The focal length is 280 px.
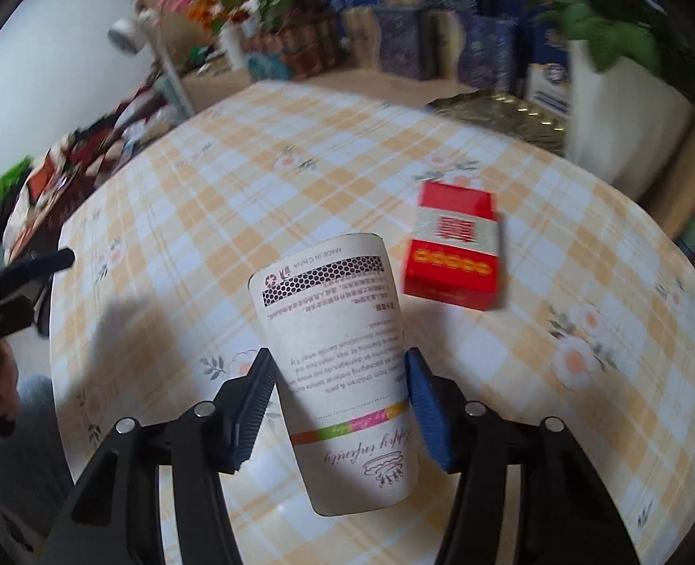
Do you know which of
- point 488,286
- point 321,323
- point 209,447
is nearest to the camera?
point 209,447

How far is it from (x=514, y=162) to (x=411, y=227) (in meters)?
0.153

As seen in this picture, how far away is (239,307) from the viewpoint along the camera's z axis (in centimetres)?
18.7

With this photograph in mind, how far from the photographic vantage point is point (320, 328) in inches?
3.95

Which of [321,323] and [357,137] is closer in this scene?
[321,323]

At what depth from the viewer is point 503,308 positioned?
0.529 ft

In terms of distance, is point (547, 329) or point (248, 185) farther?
point (248, 185)

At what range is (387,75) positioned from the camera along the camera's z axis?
0.489 m

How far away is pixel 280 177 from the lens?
10.32 inches

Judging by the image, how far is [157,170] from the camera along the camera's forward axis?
13.38 inches

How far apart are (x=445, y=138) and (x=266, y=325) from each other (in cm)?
27.4

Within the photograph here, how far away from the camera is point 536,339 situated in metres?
0.146

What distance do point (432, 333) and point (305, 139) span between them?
0.258m

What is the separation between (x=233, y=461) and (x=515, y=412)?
144mm

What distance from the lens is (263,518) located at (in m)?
0.111

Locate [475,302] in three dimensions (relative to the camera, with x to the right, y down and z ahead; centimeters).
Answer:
(7.6, 1.2, 15.6)

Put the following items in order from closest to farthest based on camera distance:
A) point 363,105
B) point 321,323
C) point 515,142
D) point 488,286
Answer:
1. point 321,323
2. point 488,286
3. point 515,142
4. point 363,105

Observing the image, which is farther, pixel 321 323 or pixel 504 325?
pixel 504 325

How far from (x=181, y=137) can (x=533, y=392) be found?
0.582m

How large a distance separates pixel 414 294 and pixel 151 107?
1.926 metres

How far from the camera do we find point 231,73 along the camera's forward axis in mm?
815

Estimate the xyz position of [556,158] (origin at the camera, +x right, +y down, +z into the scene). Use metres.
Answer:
(0.234, -0.139, 0.231)

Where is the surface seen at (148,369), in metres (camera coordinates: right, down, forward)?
(-0.150, 0.065, 0.169)
